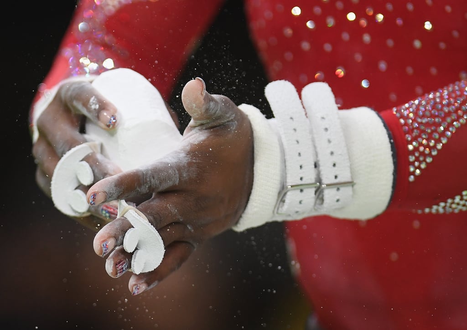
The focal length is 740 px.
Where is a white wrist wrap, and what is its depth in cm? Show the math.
Pixel: (317, 159)
Endpoints: (254, 151), (393, 169)
Size in pixels = sqrt((393 - 254)^2 + (169 - 151)^2) = 140 px
Real size ≈ 9.0 cm
Depth = focal length * real size / size in pixels = 740 * 9.0 / 140 = 47.6 cm
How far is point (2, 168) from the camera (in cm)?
54.5
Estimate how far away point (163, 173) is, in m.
0.41
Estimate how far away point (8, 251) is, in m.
0.56
